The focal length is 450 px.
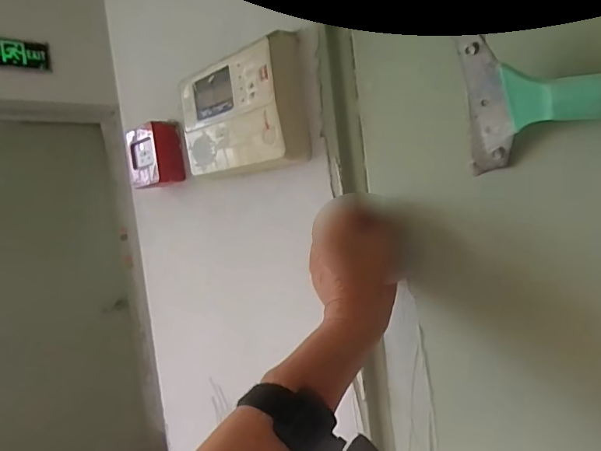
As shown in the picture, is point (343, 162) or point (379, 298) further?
point (343, 162)

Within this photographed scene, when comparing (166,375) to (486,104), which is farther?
(166,375)

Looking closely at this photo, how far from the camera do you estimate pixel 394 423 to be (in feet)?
1.435

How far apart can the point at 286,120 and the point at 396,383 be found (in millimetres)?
274

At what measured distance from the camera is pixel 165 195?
65.8 cm

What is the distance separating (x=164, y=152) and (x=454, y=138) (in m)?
0.382

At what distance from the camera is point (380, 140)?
41.7cm

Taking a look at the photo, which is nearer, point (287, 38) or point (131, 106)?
point (287, 38)

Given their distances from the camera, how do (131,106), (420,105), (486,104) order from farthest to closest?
(131,106), (420,105), (486,104)

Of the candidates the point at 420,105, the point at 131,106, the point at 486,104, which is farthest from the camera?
the point at 131,106

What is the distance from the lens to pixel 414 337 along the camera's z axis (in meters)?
0.405

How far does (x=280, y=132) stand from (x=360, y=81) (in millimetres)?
89

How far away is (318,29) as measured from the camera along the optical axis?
0.424 metres

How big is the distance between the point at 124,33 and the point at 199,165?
0.929 ft

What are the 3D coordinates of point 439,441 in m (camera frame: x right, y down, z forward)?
(0.124, 0.193, 0.402)

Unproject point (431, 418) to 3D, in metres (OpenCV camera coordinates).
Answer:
(0.118, 0.175, 0.406)

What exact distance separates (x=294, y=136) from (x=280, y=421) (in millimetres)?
269

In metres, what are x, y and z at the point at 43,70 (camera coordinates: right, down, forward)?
(-1.246, -0.754, 2.185)

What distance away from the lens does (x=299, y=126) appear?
44.5cm

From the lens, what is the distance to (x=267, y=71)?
43.6cm

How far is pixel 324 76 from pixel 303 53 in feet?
0.110

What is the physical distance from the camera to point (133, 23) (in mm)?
674

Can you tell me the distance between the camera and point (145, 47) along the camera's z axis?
701mm
